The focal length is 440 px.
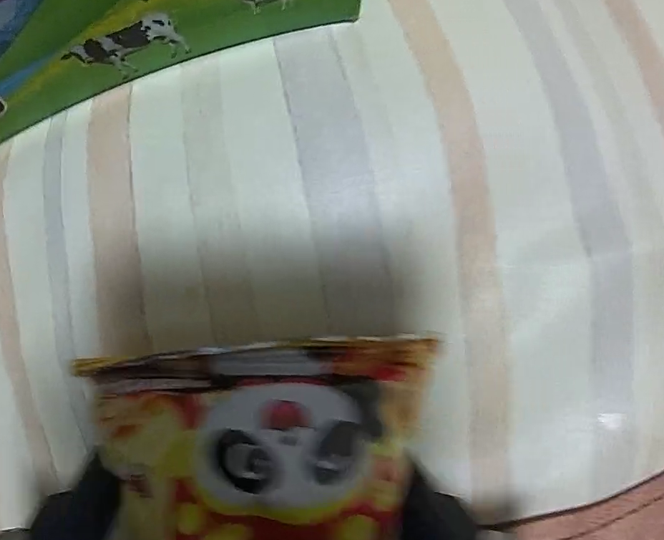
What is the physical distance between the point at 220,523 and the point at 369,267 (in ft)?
0.226

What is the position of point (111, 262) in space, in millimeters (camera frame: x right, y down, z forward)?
(-60, -3, 111)

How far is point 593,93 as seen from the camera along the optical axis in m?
0.112

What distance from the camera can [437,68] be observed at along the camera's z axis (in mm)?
114

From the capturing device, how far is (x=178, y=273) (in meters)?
0.110

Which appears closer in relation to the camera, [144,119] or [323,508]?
[323,508]

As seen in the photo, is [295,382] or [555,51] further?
[555,51]

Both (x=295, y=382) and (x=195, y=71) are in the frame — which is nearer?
(x=295, y=382)

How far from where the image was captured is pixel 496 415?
0.345ft

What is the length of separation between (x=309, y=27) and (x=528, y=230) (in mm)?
81

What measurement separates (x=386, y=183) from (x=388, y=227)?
11 mm

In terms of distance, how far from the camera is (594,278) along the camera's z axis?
107mm

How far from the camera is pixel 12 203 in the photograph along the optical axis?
4.44 inches

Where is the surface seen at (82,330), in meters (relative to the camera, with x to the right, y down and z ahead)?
(-0.070, 0.016, 0.109)

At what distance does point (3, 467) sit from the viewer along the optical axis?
0.107 m

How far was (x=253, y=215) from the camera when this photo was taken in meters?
0.111

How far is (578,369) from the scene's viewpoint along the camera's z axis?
0.346 ft

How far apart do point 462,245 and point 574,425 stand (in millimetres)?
59

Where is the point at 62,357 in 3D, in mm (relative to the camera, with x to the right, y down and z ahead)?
(-78, 24, 109)

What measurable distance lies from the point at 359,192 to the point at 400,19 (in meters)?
0.058
